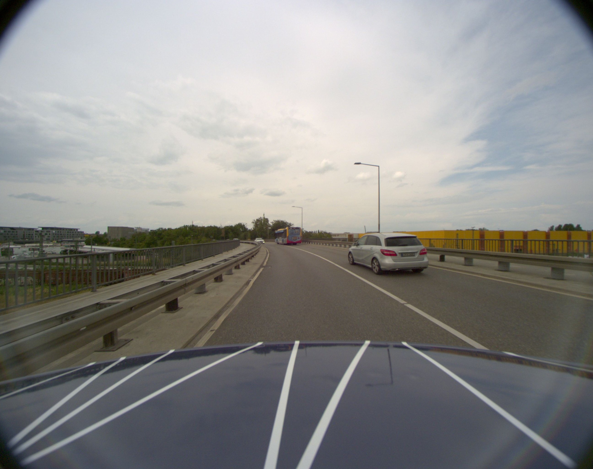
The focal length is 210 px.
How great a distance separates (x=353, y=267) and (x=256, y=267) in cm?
494

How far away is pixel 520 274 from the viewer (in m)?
7.07

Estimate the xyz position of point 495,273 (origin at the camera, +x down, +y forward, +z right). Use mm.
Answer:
(1280, 7281, 6927)

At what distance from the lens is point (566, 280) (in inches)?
237

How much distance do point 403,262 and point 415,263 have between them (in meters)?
0.35

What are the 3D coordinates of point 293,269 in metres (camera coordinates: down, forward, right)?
(1.62, 10.43, -0.21)

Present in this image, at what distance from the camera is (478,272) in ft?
24.7

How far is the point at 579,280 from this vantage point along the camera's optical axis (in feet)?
18.5

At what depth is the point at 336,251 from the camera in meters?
20.8

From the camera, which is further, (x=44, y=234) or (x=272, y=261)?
(x=44, y=234)

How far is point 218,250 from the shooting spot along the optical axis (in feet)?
51.6

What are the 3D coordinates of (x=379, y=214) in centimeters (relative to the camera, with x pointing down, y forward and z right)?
(-226, 2141, 839)

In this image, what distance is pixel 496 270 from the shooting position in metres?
7.78

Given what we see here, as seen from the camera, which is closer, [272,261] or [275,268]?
[275,268]

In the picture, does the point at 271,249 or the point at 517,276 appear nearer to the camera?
the point at 517,276

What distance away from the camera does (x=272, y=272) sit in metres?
9.74

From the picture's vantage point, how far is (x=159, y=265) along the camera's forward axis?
810 centimetres

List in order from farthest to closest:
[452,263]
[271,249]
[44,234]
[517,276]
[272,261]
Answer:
1. [44,234]
2. [271,249]
3. [272,261]
4. [452,263]
5. [517,276]

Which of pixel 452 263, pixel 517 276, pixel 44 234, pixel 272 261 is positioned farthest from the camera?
pixel 44 234

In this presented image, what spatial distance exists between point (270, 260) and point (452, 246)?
37.1 feet

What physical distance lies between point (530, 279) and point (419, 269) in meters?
3.42

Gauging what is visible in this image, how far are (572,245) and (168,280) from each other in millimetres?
14366

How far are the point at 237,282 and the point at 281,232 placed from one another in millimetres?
32237
